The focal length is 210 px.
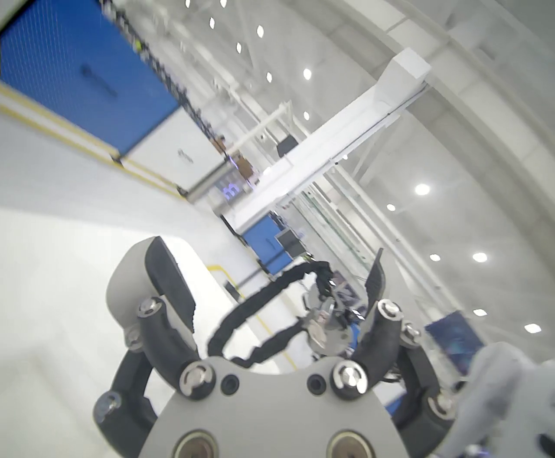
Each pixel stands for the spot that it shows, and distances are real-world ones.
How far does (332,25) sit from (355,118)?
2.965 m

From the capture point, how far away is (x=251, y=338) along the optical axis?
2.213ft

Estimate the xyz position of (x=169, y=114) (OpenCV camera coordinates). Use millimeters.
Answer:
(-1246, -1477, 2392)

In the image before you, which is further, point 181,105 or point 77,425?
point 181,105

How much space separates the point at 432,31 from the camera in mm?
3944

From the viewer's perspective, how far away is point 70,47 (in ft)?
4.600

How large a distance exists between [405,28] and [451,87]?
64.31 inches

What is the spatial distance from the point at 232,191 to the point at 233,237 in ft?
3.440

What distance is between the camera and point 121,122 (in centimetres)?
213.4

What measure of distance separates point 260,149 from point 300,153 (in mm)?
2750

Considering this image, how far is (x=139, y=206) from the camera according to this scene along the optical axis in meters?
2.185

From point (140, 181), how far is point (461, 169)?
21.995 ft

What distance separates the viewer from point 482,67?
3.694 metres

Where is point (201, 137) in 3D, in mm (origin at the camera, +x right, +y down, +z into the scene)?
(-1035, -1439, 2891)

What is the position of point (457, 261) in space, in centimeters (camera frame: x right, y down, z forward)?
(541.0, 67.0, 588.8)

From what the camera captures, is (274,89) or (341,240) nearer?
(341,240)

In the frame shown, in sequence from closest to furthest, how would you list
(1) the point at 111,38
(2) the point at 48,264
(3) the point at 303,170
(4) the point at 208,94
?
1. (2) the point at 48,264
2. (1) the point at 111,38
3. (3) the point at 303,170
4. (4) the point at 208,94

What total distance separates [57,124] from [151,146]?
0.918 metres

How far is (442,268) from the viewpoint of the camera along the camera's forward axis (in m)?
5.942

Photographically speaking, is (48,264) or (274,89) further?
(274,89)

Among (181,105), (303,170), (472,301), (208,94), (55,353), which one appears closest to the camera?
(55,353)

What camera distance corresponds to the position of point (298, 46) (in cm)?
616.5

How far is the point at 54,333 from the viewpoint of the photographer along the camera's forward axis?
9.07 inches
